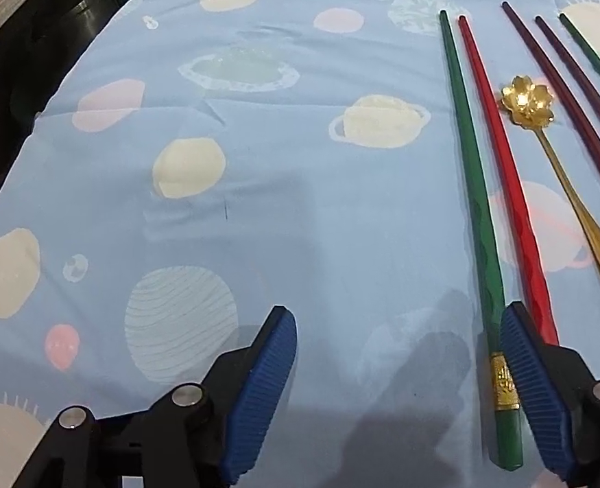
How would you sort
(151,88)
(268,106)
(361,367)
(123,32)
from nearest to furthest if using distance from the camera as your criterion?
(361,367), (268,106), (151,88), (123,32)

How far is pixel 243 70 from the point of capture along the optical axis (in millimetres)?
212

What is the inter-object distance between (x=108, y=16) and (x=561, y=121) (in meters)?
0.564

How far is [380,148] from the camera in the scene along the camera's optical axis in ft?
0.569

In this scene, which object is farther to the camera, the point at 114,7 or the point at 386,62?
the point at 114,7

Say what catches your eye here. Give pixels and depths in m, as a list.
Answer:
- blue planet-print tablecloth [257, 98]: 0.199 m
- red chopstick [504, 165]: 0.158 m
- gold flower spoon [567, 180]: 0.152 m

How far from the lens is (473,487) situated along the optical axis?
0.354 ft

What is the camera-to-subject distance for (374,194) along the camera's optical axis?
6.41 inches

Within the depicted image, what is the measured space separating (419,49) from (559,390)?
19.0 centimetres

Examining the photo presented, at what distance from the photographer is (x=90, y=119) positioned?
0.214 meters

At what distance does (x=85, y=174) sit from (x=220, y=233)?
89 mm

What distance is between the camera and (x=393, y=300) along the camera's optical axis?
0.142m

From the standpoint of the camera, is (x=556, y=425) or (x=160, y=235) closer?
(x=556, y=425)

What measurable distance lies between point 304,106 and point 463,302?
115 millimetres

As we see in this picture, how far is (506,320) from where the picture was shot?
0.108 m

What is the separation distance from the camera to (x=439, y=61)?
7.73 inches

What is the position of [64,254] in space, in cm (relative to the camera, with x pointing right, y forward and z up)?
(-11.0, 17.3, -0.8)

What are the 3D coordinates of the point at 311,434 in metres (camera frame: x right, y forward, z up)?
(0.001, 0.126, -0.061)
